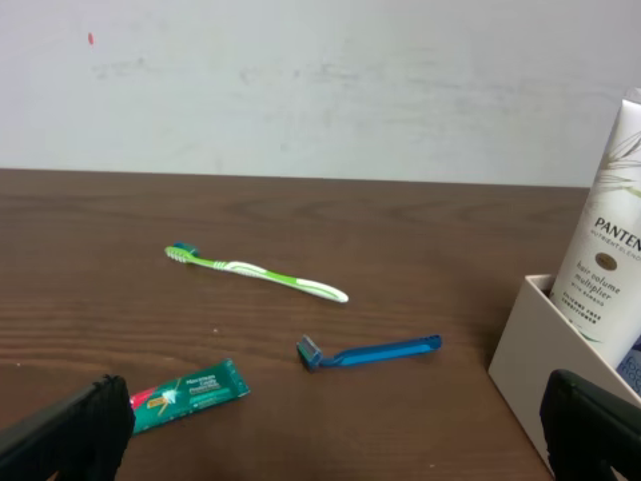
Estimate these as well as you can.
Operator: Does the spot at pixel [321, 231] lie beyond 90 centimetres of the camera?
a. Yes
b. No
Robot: b
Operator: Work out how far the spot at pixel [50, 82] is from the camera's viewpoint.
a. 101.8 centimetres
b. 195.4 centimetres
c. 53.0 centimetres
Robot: c
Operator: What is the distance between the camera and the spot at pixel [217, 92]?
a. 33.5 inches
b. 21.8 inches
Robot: b
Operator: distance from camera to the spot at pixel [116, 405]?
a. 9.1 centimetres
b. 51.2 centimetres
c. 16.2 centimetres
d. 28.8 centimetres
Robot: a
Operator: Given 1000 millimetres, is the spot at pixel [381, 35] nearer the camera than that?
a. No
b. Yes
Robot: b
